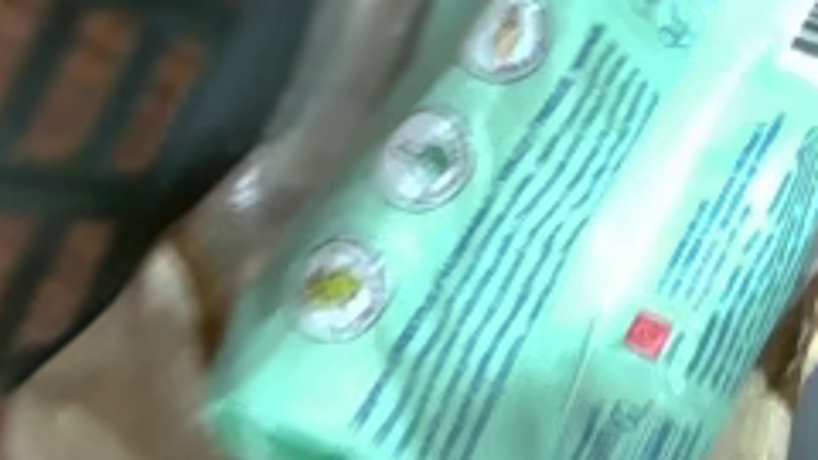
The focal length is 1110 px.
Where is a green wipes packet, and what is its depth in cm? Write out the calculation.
Location: (512, 304)
Edge pixels: (419, 39), (802, 263)
Size in the image = √((802 − 419)² + (263 − 39)²) = 444 px
Actual size ≈ 6.4 cm
Depth = focal length × actual size / size in the image = 1110 × 6.4 / 444 = 16.0 cm
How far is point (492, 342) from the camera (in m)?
0.14
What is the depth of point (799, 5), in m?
0.16
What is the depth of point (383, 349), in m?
0.14
